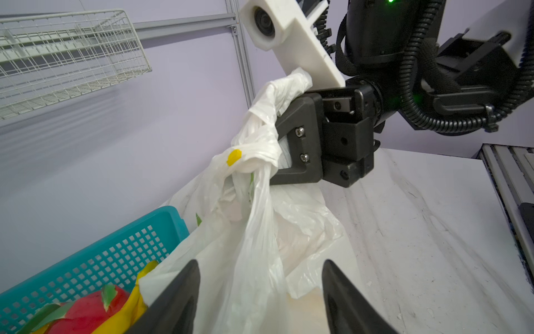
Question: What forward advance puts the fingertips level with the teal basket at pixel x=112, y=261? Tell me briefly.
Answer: 16.6 cm.

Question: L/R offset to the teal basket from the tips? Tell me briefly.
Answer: 26.2 cm to the left, more or less.

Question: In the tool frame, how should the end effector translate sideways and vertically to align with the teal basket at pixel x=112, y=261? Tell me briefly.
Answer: Go 26.2 cm to the left and 20.4 cm down.

